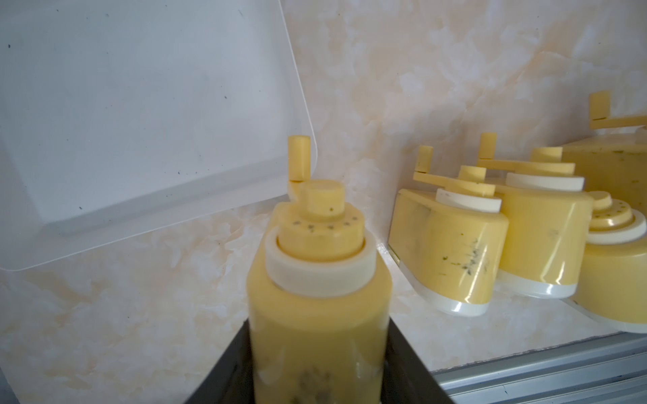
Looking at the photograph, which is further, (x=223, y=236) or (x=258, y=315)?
(x=223, y=236)

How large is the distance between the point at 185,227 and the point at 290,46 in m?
0.177

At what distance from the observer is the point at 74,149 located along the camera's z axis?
19.7 centimetres

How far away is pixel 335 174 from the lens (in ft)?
0.675

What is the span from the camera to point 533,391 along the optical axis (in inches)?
9.93

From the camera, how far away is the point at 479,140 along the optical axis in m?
0.201

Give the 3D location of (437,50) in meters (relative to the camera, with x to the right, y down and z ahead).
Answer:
(0.097, -0.113, 0.187)

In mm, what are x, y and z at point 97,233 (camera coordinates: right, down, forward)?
(-208, 32, 211)

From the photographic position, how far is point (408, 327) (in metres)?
0.236

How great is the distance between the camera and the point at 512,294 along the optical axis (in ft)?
0.754

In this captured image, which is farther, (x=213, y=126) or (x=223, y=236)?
(x=223, y=236)

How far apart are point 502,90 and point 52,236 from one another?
422 mm

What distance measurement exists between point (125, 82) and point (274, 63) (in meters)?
0.123

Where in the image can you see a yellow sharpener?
(311, 300)

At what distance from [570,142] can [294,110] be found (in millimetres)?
245

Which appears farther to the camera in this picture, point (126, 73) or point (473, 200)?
point (126, 73)

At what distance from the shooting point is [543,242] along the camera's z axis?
0.427 ft

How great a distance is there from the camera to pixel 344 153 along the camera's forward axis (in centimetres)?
20.2
